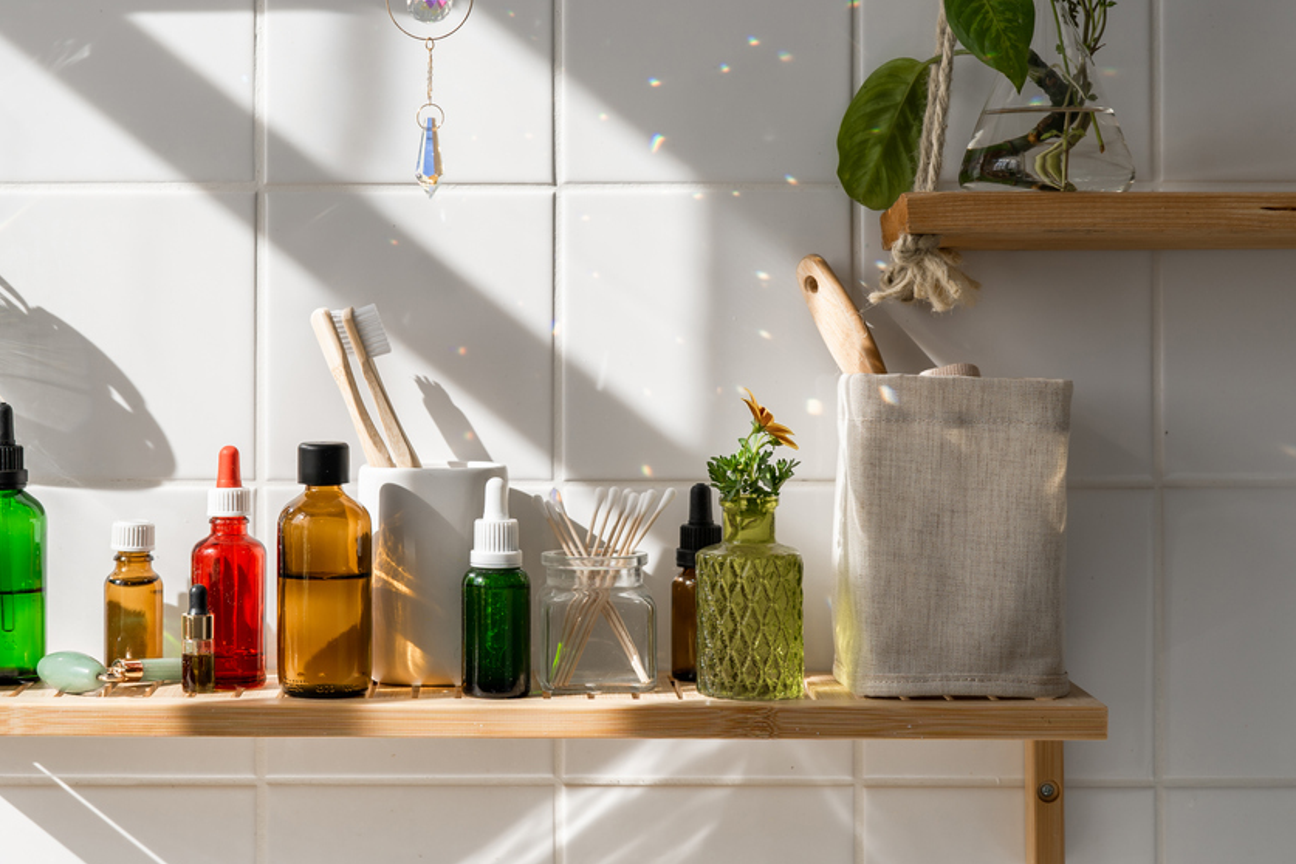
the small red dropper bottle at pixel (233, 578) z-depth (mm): 789
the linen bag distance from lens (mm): 766
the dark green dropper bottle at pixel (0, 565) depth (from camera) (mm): 801
